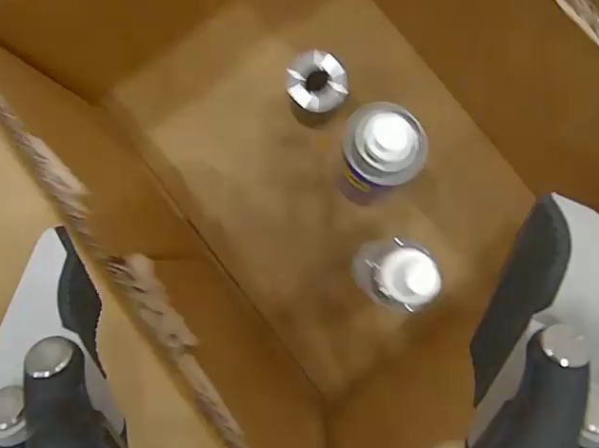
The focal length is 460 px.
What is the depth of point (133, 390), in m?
0.174
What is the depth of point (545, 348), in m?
0.070
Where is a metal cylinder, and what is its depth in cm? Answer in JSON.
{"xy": [388, 141], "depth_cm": 22.9}
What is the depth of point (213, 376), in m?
0.201
